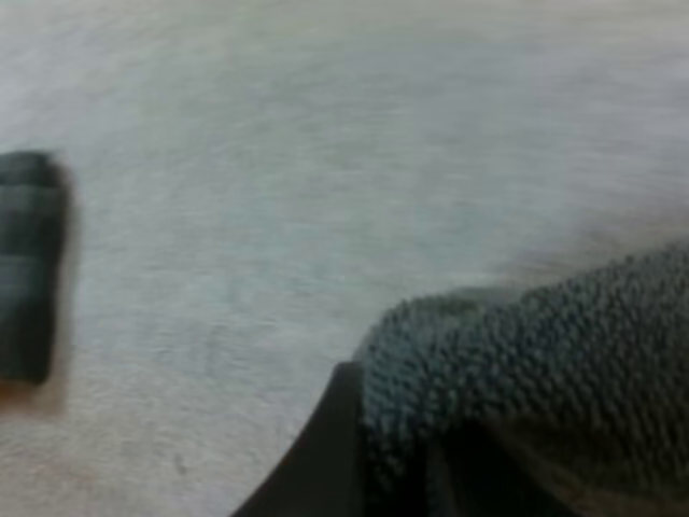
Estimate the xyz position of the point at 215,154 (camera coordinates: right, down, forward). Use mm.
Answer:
(-78, -65, 375)

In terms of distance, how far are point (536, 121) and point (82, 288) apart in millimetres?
295

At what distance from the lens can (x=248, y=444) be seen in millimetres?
341

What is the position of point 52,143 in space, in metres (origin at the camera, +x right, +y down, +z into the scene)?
(-0.204, -0.085, 0.451)

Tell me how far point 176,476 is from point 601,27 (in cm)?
30.6

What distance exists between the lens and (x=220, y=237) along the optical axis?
1.204ft

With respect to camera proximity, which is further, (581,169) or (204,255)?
(204,255)

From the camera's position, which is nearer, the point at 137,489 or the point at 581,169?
the point at 581,169

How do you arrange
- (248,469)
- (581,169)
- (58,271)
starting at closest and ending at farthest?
(581,169) < (248,469) < (58,271)

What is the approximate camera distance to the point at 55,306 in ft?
1.391

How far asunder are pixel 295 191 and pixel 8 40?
0.298 metres

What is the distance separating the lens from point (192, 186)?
0.382 metres

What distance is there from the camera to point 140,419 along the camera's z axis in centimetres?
38.1

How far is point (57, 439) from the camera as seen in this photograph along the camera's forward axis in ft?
1.362

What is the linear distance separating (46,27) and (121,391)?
10.49 inches

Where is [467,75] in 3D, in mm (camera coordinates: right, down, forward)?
(53, -88, 302)

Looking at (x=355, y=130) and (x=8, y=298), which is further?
(x=8, y=298)

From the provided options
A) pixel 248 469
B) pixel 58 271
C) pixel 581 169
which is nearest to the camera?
pixel 581 169

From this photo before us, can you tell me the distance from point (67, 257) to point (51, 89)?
0.402 feet

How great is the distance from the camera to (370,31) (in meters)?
0.331

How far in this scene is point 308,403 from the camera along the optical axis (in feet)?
1.072

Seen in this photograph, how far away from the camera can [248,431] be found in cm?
34.2

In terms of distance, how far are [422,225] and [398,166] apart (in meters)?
0.032
